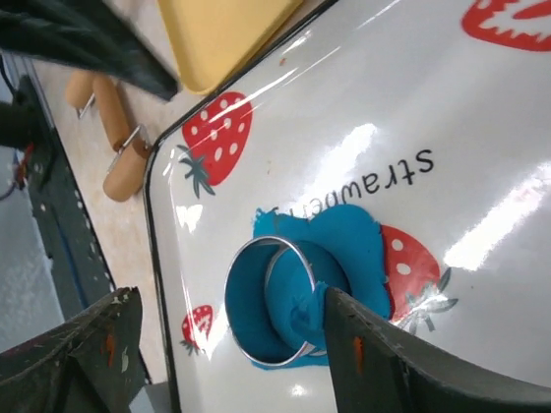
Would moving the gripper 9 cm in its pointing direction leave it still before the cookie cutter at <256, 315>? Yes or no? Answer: no
